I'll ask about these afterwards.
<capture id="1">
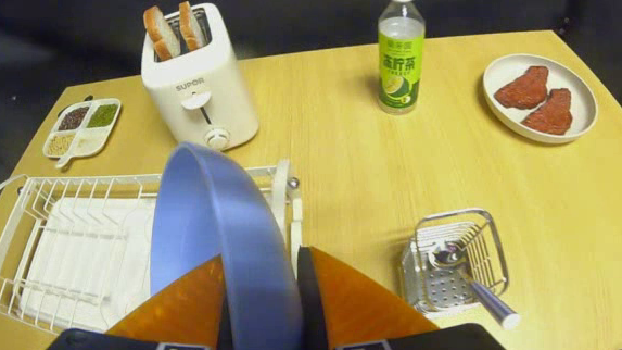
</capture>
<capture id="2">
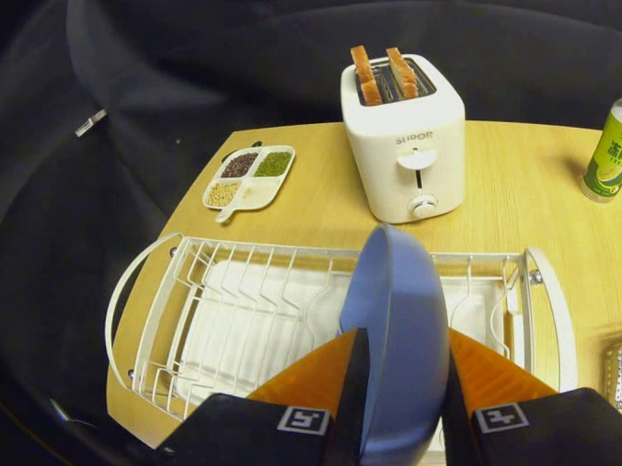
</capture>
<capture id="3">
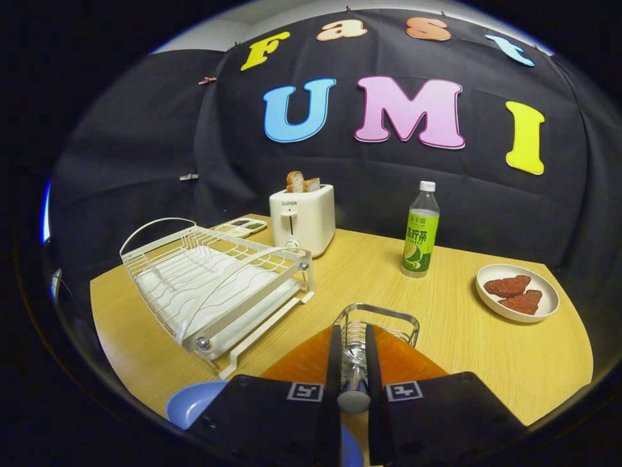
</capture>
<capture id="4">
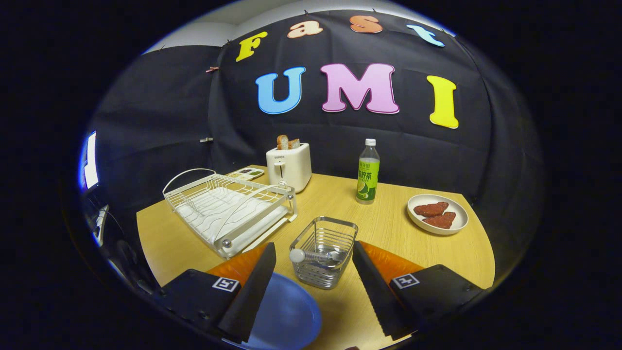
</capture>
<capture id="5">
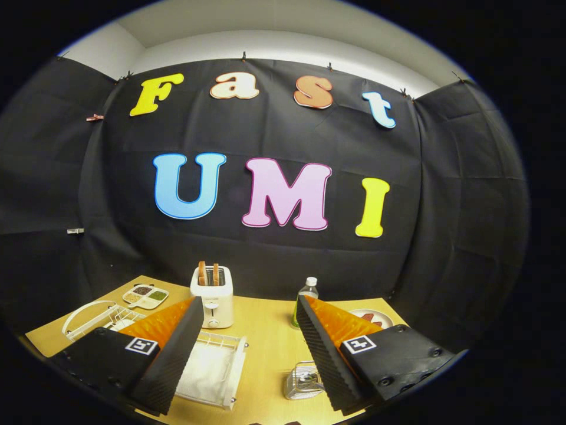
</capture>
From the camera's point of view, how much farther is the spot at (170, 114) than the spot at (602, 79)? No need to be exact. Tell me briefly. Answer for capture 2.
Something like 13 inches.
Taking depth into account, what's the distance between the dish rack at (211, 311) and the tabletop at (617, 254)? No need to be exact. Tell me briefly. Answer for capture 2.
I'd say 21 inches.
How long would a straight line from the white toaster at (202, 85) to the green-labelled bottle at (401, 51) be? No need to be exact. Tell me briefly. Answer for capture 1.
About 10 inches.
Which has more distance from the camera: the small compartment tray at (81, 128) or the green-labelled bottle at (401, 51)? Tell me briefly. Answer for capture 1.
the small compartment tray
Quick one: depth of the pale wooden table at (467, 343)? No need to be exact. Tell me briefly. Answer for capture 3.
8 inches from the camera.
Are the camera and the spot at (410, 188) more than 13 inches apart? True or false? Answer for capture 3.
true
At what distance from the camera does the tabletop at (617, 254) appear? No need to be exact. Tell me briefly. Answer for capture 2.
About 9 inches.
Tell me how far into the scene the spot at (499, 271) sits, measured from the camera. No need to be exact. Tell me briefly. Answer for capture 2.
Somewhere near 11 inches.
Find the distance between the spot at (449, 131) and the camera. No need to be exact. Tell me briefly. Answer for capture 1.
The spot at (449, 131) sits about 19 inches away.
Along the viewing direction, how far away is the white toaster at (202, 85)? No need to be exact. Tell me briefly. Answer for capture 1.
Depth: 15 inches.
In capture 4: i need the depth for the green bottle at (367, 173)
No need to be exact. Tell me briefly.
Depth: 17 inches.
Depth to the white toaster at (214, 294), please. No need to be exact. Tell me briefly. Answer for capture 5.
17 inches.
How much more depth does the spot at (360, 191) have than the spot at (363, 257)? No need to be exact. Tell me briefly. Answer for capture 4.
My estimate is 14 inches.
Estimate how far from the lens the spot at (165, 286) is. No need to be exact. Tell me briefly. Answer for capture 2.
Estimated at 13 inches.
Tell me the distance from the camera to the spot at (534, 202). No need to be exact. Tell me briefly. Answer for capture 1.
It's about 15 inches away.
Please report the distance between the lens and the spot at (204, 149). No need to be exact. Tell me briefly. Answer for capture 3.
It's roughly 36 inches from the lens.
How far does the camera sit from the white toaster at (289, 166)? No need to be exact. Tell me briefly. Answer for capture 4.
Depth: 19 inches.
